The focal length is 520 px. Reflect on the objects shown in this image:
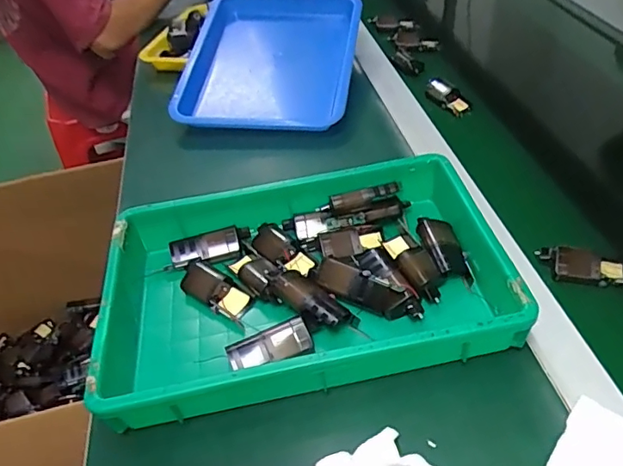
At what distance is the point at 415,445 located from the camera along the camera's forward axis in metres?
0.400

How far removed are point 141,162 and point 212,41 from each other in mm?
236

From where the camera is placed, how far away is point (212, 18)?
912 mm

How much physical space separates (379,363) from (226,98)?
1.878 ft

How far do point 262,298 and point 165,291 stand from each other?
12.4 cm

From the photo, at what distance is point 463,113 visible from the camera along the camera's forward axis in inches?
31.03

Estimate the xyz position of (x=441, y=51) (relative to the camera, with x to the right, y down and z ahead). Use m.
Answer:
(0.239, -0.335, 0.948)

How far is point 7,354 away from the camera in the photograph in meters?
1.073

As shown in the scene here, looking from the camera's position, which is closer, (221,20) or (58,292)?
(221,20)

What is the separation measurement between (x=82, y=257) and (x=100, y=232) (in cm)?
7.8

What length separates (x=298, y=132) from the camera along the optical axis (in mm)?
774

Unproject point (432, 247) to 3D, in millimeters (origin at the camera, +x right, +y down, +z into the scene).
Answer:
(128, 15, 542)

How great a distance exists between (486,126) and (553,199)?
20.8 cm

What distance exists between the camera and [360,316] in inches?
19.71

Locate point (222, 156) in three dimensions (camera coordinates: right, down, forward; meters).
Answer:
(-0.132, -0.113, 0.776)

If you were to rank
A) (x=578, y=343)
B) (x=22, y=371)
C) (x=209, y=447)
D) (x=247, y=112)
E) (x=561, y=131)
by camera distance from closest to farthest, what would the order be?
(x=209, y=447) < (x=578, y=343) < (x=247, y=112) < (x=22, y=371) < (x=561, y=131)

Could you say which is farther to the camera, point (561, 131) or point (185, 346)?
point (561, 131)

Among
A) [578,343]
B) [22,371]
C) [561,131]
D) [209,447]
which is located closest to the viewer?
[209,447]

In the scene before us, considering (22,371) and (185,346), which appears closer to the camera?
(185,346)

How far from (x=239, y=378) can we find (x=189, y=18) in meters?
0.852

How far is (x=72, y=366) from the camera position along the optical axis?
38.35 inches

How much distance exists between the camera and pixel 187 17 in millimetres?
1062

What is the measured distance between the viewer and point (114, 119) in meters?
1.423
